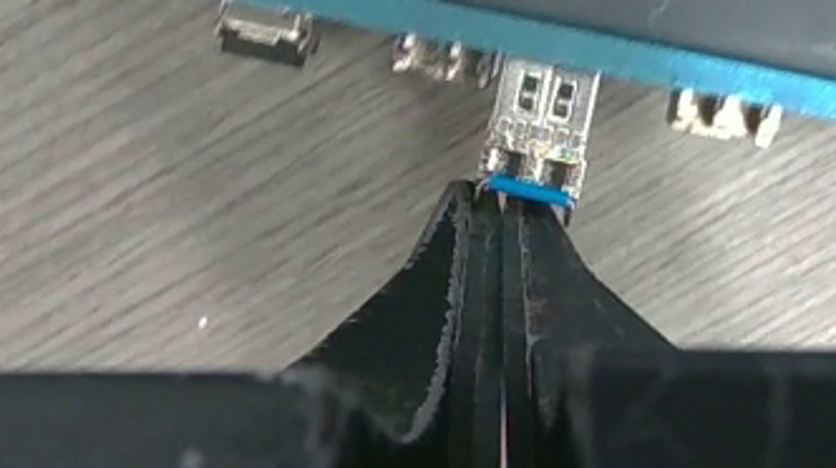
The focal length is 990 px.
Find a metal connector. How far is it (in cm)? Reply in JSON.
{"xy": [532, 159], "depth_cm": 13.9}
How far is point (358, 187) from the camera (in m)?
0.166
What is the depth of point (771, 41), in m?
0.123
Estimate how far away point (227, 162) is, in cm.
16.6
